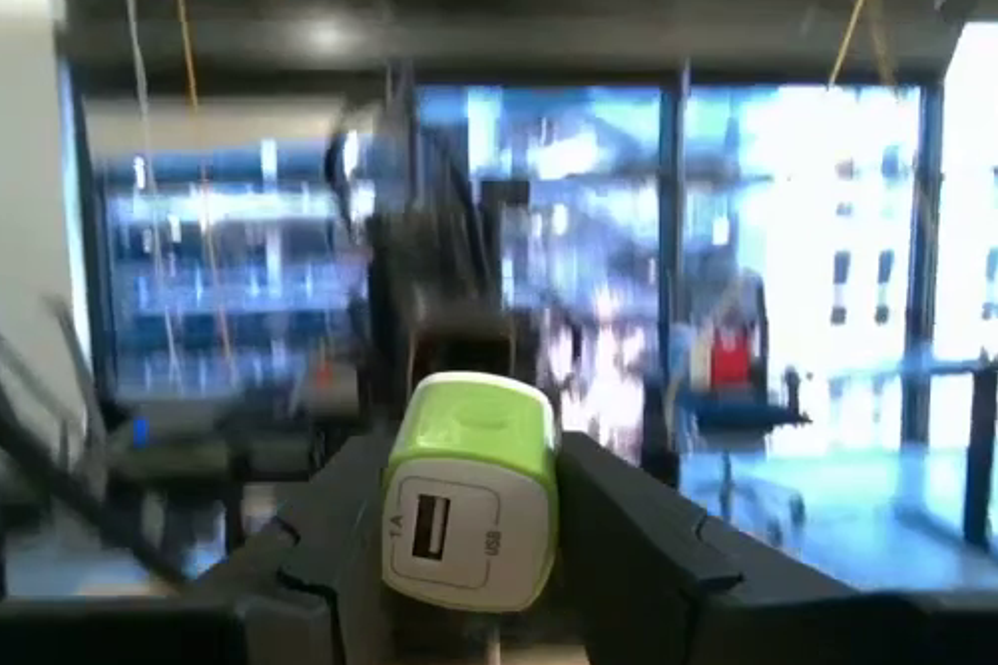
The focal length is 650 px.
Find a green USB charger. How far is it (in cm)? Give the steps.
Pixel: (467, 486)
Endpoints: (466, 610), (476, 374)
Apparent size = √((476 − 466)² + (610 − 374)²) = 236 px
Physical size ≈ 3.6 cm
Distance = focal length × physical size / apparent size = 650 × 3.6 / 236 = 9.9 cm
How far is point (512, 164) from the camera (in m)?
3.404
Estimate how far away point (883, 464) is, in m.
3.473
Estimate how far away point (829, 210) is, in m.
3.484
